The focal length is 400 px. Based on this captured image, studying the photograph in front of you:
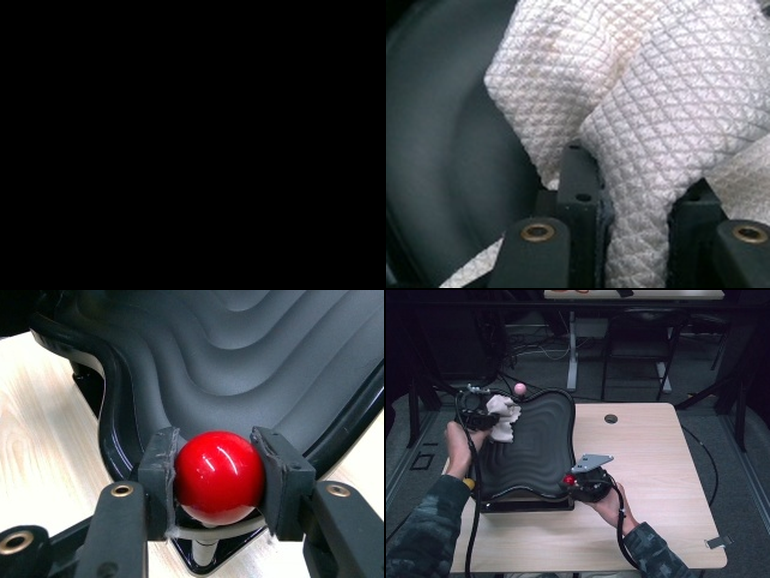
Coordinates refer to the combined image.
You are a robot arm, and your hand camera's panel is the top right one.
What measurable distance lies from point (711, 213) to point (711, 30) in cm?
4.1

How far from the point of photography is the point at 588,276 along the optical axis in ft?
0.280

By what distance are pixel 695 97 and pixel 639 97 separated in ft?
0.041

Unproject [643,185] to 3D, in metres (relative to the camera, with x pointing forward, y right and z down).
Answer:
(0.088, 0.015, 0.009)

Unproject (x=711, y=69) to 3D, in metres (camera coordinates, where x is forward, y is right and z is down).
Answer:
(0.089, 0.030, -0.017)

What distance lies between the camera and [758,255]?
0.067 meters

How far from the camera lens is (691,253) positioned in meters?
0.082

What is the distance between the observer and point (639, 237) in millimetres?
87

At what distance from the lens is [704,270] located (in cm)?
8.1

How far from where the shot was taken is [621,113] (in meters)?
0.094

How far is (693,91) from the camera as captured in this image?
3.50 inches

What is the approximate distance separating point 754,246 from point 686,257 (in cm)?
1.6

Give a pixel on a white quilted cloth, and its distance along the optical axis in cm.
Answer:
[676, 80], 9.0 cm

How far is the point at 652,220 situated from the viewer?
0.283ft

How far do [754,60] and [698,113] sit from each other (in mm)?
18
